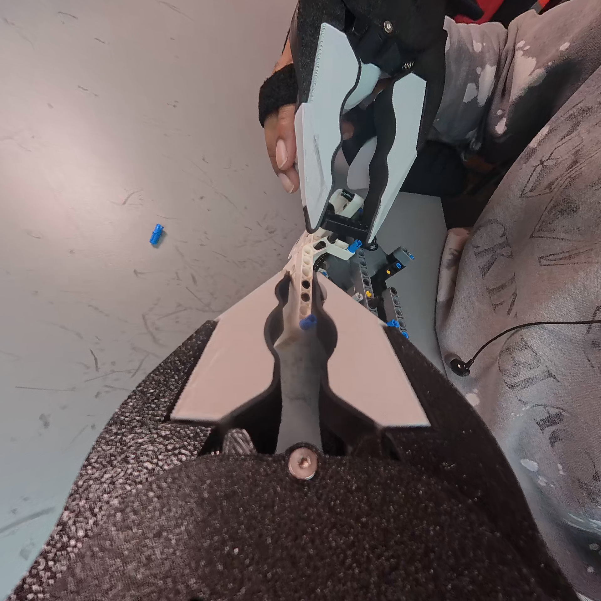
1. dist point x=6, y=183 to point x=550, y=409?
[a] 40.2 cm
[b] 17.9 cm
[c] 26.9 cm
[a]
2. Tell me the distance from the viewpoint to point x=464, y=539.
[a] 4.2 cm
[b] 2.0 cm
[a]
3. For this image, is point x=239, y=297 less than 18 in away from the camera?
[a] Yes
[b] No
[a]
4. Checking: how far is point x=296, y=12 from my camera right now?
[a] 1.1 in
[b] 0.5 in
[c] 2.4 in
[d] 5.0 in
[d]
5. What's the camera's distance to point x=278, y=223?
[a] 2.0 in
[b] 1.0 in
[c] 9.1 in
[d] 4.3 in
[c]
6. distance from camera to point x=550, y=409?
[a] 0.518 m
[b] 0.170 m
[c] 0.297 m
[b]
